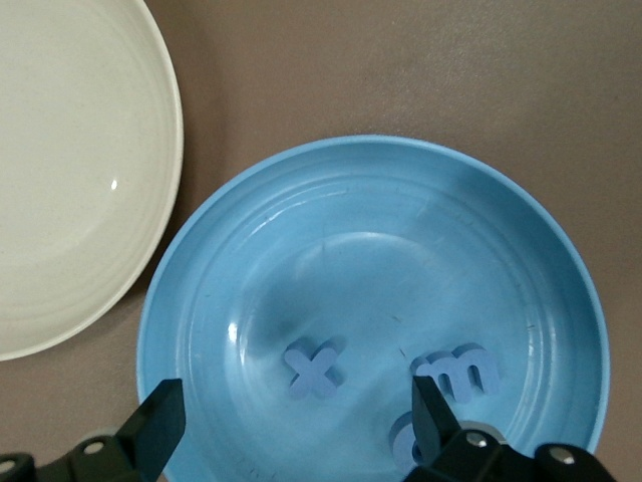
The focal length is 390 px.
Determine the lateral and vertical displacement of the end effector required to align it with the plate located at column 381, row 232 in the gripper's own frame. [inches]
Move 1.5 inches right and 2.4 inches up.
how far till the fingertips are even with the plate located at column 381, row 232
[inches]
About 0.9 inches along the axis.
